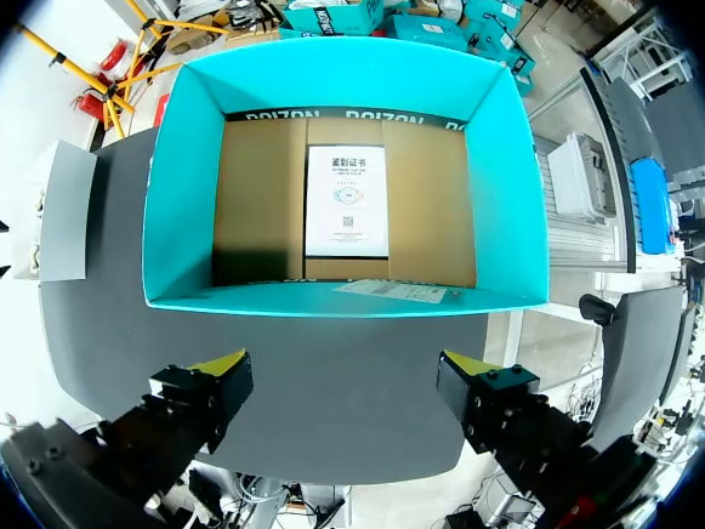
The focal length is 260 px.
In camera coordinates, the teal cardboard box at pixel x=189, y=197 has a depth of 26.5 cm.
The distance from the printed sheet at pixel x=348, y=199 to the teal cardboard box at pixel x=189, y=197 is 21.4 cm.
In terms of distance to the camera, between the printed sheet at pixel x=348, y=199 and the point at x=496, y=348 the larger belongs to the point at x=496, y=348.
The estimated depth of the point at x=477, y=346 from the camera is 35.6 cm.
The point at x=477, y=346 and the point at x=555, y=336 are 89.4 cm apart.
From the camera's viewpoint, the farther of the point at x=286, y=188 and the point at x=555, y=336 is the point at x=555, y=336.
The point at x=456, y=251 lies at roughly 34.8 cm from the camera.
